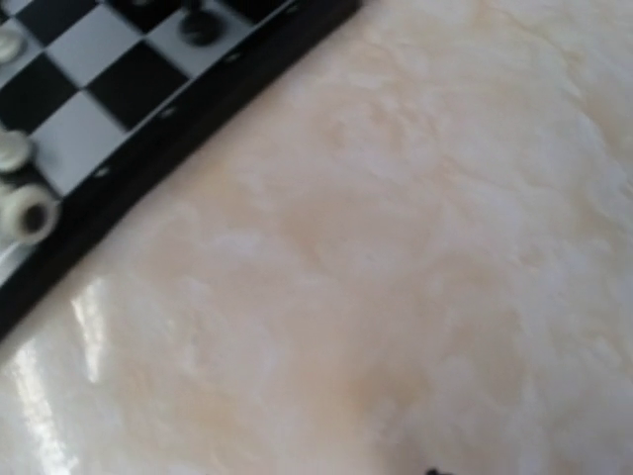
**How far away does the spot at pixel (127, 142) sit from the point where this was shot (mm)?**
Looks like 173mm.

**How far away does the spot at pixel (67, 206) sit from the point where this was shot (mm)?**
Looks like 167mm.

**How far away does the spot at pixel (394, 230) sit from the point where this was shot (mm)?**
Looks like 176mm.

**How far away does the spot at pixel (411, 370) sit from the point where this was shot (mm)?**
Looks like 161mm.

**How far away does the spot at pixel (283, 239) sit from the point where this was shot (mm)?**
Looks like 176mm.

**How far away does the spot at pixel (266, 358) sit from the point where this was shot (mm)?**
Looks like 164mm.

